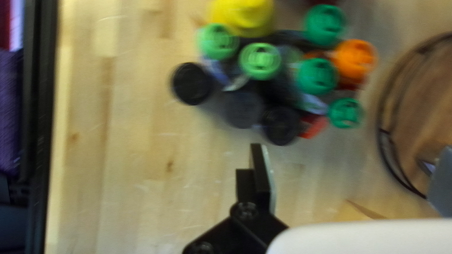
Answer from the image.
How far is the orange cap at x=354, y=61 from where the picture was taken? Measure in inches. ~10.6 in
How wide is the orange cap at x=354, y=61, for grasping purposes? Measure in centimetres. ~3.6 cm
